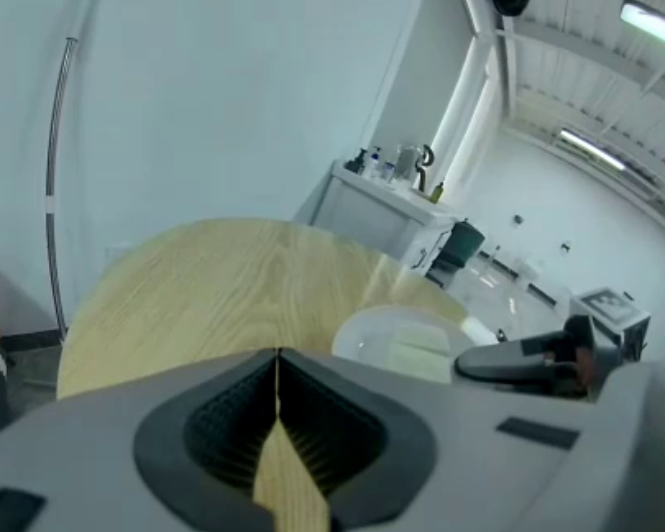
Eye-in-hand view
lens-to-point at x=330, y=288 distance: 37.2 cm
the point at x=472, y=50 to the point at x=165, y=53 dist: 301.1 cm
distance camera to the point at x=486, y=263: 502.1 cm
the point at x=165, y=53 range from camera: 37.0 cm
